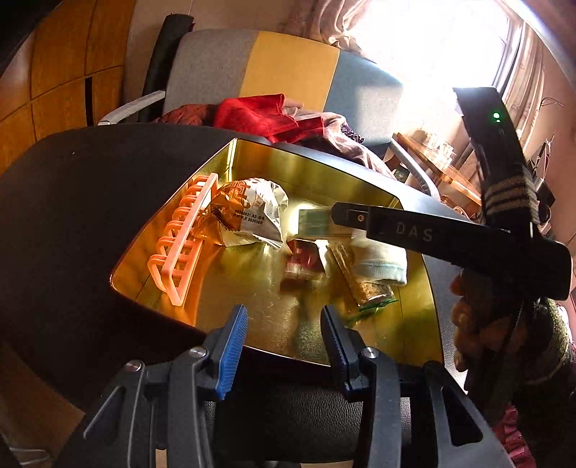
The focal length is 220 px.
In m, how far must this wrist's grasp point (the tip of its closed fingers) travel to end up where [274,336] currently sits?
0.064

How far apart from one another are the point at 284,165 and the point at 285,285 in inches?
7.61

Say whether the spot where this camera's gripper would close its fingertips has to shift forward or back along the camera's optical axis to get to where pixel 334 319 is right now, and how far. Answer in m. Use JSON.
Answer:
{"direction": "back", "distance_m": 0.031}

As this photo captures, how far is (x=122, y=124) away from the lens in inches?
16.07

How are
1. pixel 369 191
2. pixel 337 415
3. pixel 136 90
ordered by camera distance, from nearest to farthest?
pixel 337 415
pixel 369 191
pixel 136 90

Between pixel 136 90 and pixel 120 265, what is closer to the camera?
pixel 120 265

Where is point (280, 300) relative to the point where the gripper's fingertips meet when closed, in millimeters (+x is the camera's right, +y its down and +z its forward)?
(-2, 11, 76)

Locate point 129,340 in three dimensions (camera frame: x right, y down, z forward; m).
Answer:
(-0.132, 0.076, 0.146)

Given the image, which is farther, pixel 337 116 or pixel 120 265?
pixel 337 116

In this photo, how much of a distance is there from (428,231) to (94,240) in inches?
12.17

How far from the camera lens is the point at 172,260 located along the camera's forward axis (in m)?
0.141

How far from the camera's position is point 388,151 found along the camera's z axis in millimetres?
946

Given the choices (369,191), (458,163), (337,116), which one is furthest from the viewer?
(458,163)

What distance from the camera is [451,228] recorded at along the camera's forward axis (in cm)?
7.5

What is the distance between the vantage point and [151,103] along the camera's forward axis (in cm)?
69.0

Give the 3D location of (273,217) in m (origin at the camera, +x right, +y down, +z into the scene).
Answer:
(-0.010, -0.032, 0.209)

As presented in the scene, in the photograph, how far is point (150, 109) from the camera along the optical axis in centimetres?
80.8

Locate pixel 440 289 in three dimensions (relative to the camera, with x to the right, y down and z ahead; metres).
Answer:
(0.252, 0.061, 0.287)

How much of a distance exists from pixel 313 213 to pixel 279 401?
0.167m

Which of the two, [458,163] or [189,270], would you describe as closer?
[189,270]

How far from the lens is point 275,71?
0.727 metres

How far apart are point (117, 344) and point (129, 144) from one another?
1.344 feet

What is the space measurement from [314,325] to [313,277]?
0.049 metres

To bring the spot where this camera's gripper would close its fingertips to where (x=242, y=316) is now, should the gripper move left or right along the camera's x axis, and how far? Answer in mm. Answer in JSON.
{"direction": "left", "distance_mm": 21}

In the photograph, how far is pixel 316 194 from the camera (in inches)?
13.49

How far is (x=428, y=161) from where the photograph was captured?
84.8 centimetres

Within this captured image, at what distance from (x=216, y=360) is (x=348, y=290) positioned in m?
0.187
